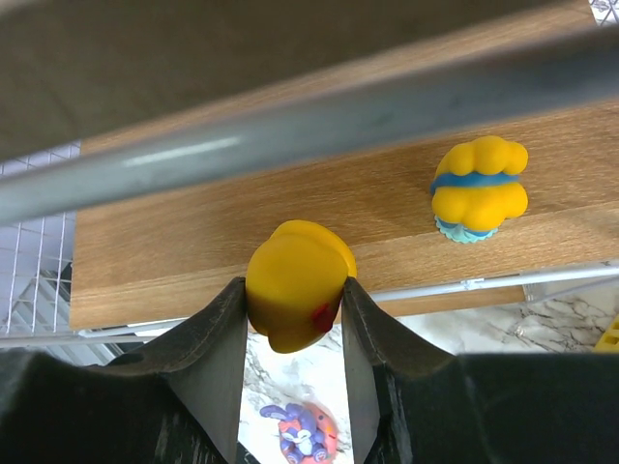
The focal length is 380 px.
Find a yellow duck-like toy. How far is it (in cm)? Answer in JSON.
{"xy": [300, 270], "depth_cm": 12.8}
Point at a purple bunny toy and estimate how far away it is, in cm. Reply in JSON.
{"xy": [302, 439], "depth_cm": 36.7}
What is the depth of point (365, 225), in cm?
17.7
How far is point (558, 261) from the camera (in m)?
0.151
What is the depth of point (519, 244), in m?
0.156
